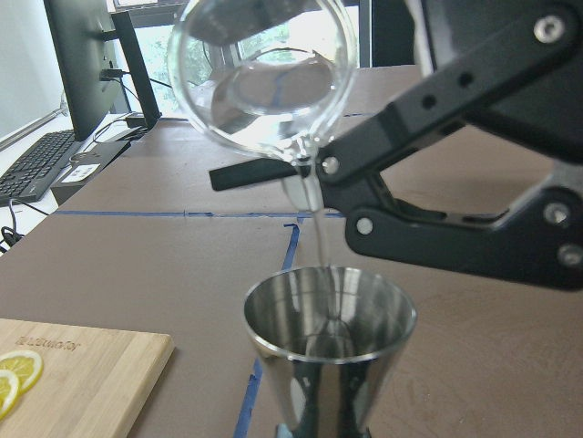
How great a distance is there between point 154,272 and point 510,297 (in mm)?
394

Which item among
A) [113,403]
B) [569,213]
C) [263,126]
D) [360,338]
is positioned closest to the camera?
[569,213]

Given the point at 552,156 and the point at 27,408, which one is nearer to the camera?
the point at 552,156

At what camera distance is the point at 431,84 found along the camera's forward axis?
0.103 meters

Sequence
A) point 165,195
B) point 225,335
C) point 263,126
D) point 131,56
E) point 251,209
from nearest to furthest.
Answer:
point 263,126
point 225,335
point 251,209
point 165,195
point 131,56

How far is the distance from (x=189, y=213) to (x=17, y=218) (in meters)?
0.484

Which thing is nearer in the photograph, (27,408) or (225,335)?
(27,408)

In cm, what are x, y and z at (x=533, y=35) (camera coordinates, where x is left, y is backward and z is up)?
(-5.2, -9.0, 4.0)

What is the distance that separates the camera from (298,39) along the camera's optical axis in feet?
0.381

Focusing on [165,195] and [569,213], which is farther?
[165,195]

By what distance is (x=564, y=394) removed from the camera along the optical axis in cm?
32.7

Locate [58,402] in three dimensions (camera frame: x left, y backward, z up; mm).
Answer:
(191, -345, -148)

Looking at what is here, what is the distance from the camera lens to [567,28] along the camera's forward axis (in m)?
0.087

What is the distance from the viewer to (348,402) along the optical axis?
5.39 inches

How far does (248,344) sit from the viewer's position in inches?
15.83

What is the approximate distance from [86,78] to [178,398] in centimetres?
74.3

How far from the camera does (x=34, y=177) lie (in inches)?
39.52

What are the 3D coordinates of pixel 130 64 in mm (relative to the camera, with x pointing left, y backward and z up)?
(384, -1009, 374)

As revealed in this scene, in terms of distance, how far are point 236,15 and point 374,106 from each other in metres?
0.871

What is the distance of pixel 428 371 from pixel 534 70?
1.038ft

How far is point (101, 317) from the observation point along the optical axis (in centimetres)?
45.4

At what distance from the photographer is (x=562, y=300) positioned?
40.7 cm
